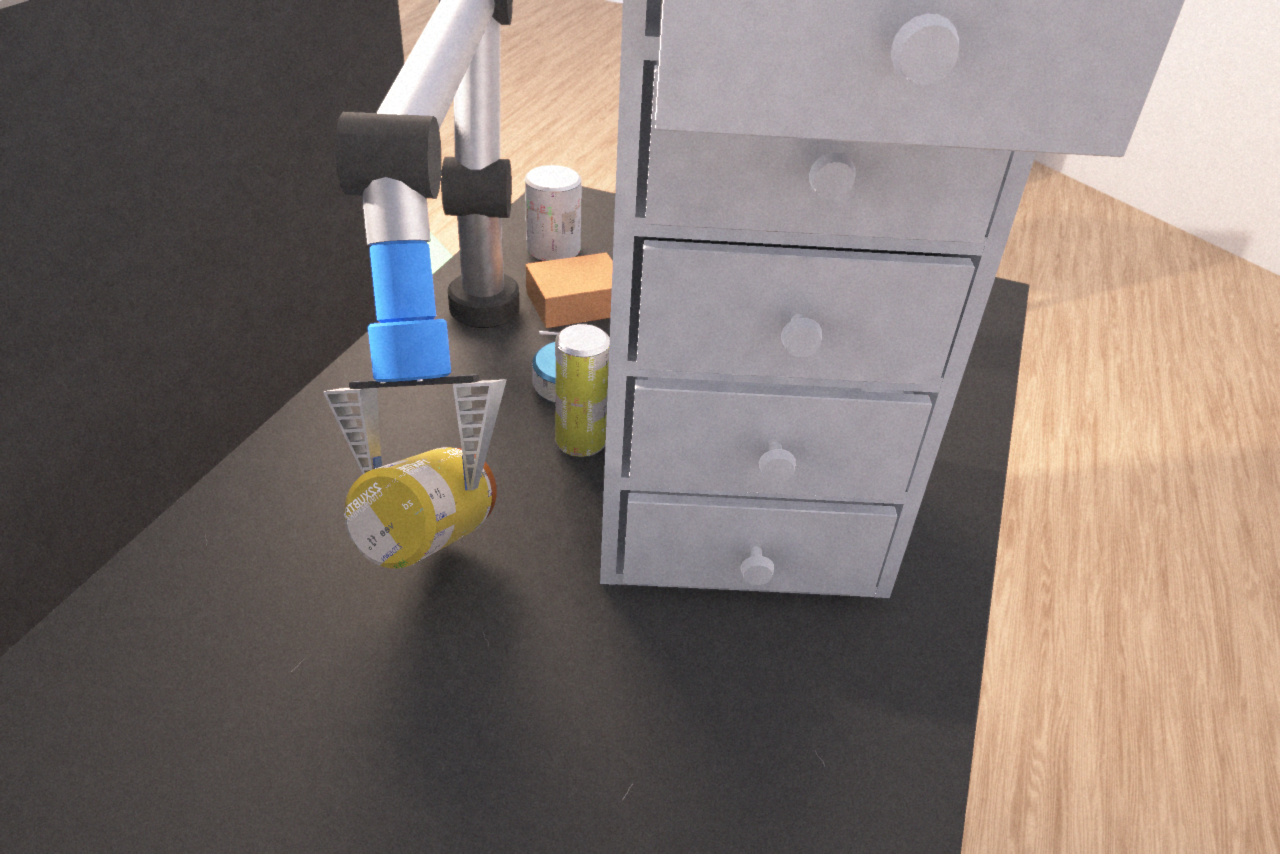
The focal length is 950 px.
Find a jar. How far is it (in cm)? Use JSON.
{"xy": [416, 507], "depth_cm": 74.4}
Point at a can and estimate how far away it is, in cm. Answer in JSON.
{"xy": [581, 389], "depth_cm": 92.6}
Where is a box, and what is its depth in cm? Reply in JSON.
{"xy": [571, 289], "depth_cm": 116.0}
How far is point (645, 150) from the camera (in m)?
0.713
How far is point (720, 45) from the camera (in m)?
0.419
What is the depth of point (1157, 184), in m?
3.629
